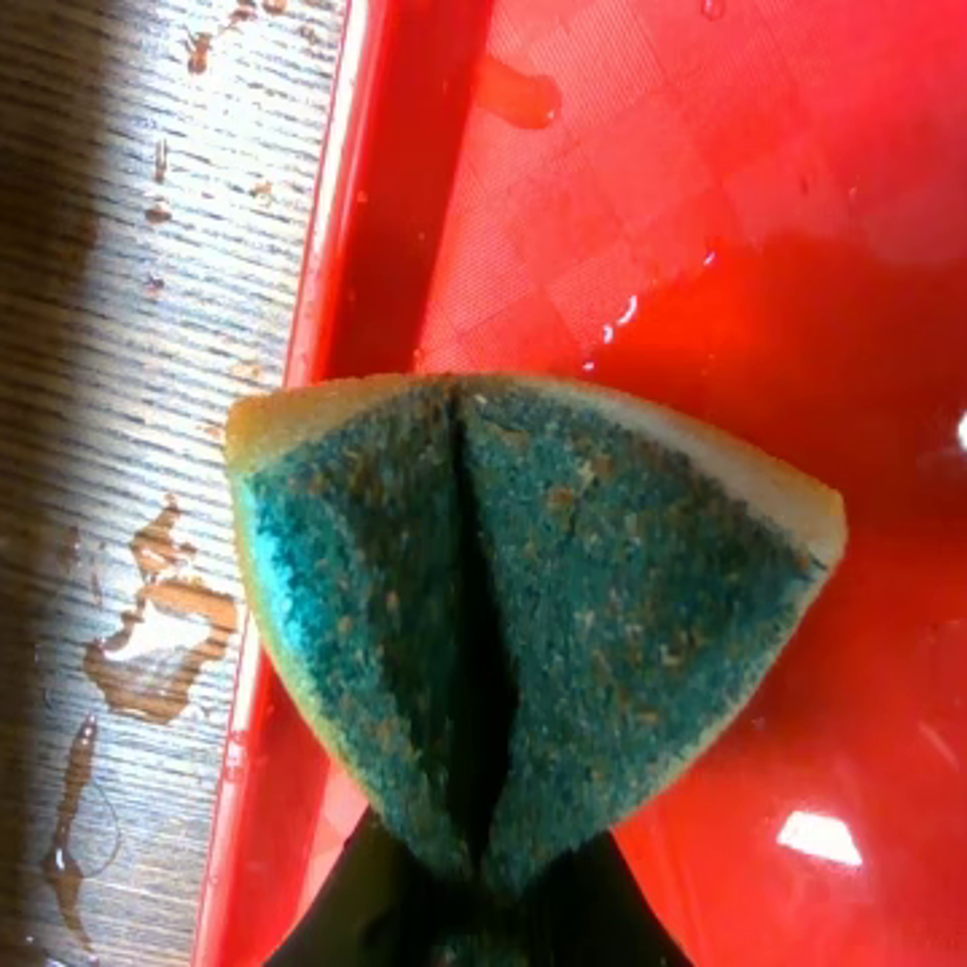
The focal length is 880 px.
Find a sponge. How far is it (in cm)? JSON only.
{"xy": [535, 560], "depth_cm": 7.1}
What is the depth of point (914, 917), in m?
0.149
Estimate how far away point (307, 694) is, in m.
0.070
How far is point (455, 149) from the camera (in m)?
0.107
